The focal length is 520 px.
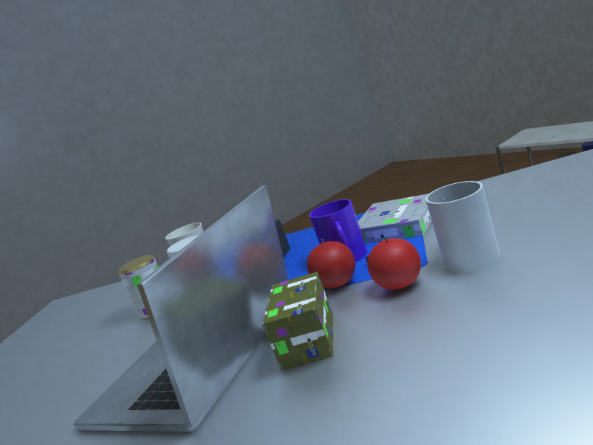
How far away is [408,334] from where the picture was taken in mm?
676

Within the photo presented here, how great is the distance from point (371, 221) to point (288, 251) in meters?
0.206

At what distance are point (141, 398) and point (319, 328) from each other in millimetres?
273

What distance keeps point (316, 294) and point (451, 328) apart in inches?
7.02

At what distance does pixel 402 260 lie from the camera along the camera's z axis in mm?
760

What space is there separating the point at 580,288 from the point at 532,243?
0.517 ft

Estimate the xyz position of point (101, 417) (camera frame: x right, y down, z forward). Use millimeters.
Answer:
(-268, 268, 718)

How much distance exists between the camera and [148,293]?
572mm

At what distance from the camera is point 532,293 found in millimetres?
665

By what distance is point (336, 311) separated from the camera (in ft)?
2.631

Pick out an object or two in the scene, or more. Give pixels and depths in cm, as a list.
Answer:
- box (299, 322): 67.3 cm
- mug (463, 226): 75.0 cm

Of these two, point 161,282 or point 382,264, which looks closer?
point 161,282

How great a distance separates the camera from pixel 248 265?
0.770 m

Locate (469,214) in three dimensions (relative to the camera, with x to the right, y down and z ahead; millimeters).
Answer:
(246, -11, 744)

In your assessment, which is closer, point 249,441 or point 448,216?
point 249,441

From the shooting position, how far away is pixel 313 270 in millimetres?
851

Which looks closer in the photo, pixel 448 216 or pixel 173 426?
pixel 173 426

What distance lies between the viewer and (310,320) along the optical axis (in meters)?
0.671
